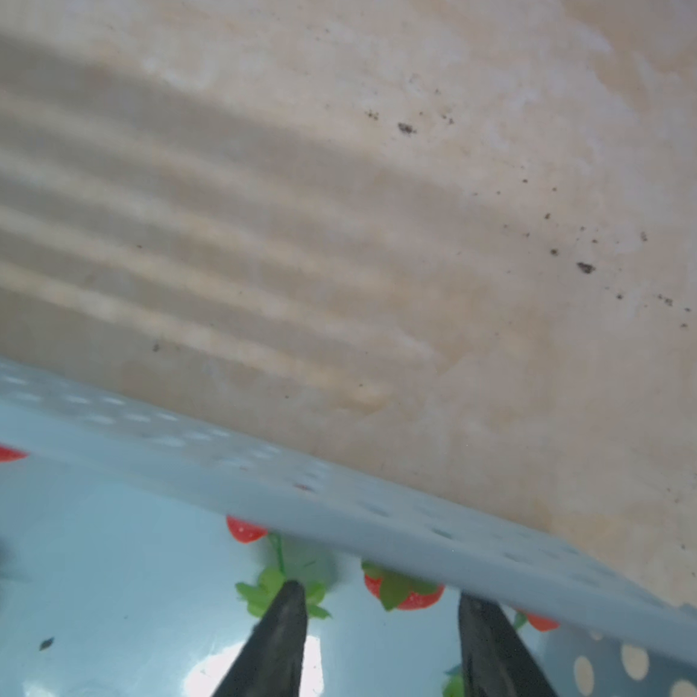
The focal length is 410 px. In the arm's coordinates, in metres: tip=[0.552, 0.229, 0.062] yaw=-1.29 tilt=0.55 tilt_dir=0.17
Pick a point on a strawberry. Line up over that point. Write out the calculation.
Strawberry: at (403, 592)
Spot straight below the gripper: (381, 524)
Offset right in the picture ≈ 0.006 m
Offset up in the picture ≈ -0.016 m
Picture right, in the arm's axes = (cos(yaw), sin(yaw)) = (cos(-1.29), sin(-1.29)) = (0.277, -0.961)
Picture up, in the arm's axes = (-sin(yaw), cos(yaw)) = (0.961, 0.277)
Move = offset right · picture right + offset up · picture up = 0.006 · (0.277, -0.961) + (-0.016) · (0.961, 0.277) = (-0.014, -0.010) m
New position = tip + move = (0.552, 0.229) + (-0.014, -0.010) = (0.538, 0.219) m
Distance to move = √((-0.014)² + (-0.010)²) = 0.017 m
Already lined up (within 0.02 m)? 0.017 < 0.02, so yes
